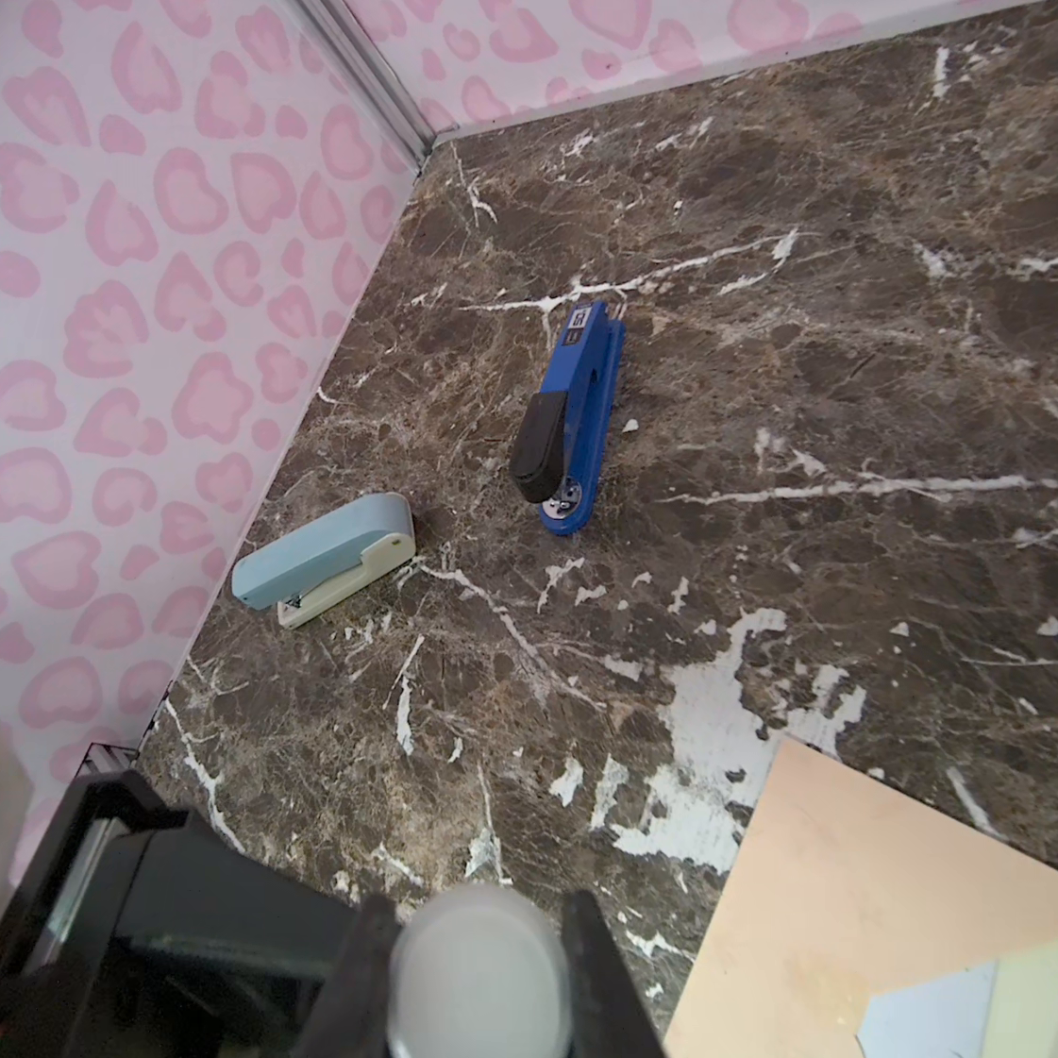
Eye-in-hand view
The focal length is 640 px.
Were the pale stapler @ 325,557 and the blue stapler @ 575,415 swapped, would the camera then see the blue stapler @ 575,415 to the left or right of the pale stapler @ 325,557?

left

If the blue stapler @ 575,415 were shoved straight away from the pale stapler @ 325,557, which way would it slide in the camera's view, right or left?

right

